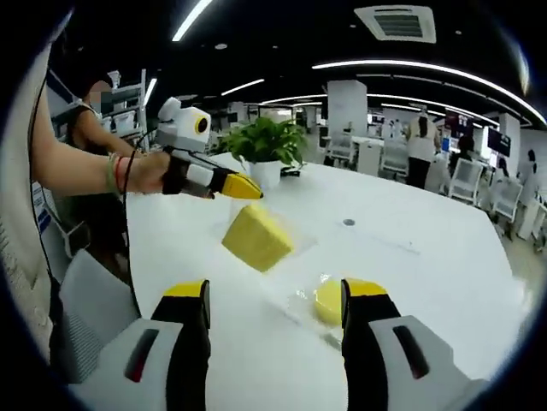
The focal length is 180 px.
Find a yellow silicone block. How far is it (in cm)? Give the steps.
Pixel: (255, 239)
Edge pixels: (236, 218), (278, 260)
Size in the image = √((278 − 236)² + (260 − 218)²) = 59 px
Actual size ≈ 8.1 cm
Depth = focal length × actual size / size in the image = 180 × 8.1 / 59 = 24.7 cm
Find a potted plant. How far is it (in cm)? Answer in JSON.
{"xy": [267, 143], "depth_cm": 72.4}
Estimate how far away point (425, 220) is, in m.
0.50
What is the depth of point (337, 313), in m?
0.23
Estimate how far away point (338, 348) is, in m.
0.20
